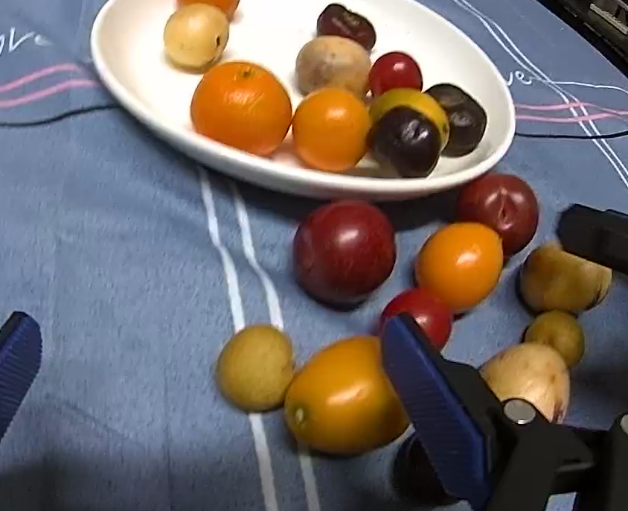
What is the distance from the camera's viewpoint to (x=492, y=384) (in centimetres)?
14.9

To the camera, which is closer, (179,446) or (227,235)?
(179,446)

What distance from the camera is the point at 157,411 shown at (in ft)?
0.441

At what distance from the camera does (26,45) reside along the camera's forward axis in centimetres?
21.0

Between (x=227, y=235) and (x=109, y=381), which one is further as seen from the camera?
(x=227, y=235)

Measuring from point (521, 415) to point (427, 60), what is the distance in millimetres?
282

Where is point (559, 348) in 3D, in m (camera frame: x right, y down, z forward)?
(0.102, 0.040, 0.166)

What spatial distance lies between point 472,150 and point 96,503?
23.2 centimetres

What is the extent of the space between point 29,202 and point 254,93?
10.7cm

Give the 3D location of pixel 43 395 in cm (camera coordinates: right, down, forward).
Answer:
(-8.3, 4.9, 12.4)

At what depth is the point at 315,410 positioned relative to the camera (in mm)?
123

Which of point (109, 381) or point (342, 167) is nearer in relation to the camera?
point (109, 381)

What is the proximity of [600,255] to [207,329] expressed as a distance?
0.146m

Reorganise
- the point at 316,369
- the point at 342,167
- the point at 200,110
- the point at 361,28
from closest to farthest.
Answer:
the point at 316,369 → the point at 200,110 → the point at 342,167 → the point at 361,28

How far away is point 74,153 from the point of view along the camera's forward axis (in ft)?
0.617

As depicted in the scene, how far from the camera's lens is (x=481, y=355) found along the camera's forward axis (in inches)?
7.06

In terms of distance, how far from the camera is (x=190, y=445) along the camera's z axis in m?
0.131

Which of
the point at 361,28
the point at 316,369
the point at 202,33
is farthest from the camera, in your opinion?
the point at 361,28

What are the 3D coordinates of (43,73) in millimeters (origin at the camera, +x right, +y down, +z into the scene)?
(-145, -98, 203)

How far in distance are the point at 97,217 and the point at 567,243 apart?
0.187m

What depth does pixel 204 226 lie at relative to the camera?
0.608 ft

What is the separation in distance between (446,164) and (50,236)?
0.193m

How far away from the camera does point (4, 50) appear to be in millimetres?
212
